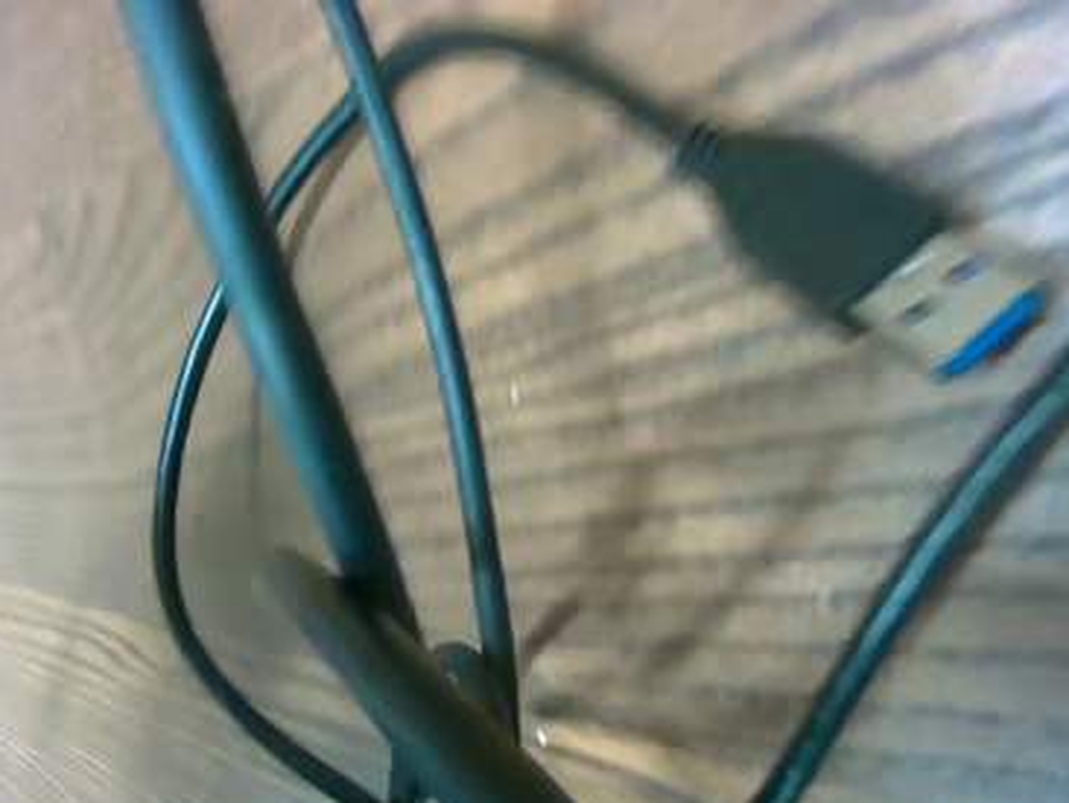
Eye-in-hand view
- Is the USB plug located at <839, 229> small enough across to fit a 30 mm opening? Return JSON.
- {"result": true}
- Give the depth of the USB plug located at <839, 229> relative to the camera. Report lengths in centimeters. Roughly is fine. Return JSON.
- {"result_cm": 11}
